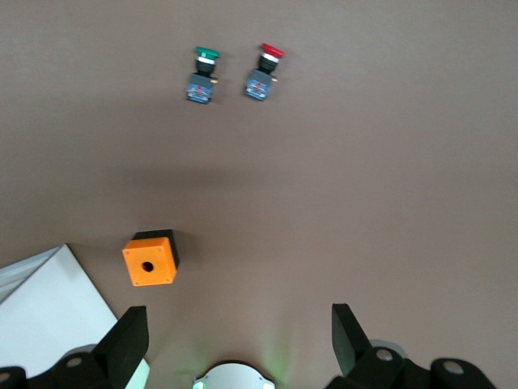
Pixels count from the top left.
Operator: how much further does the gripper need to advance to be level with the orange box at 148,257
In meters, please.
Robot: About 0.375 m.
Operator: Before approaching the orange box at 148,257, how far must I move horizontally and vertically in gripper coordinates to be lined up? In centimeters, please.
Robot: Shift 18.2 cm left and 9.1 cm down.
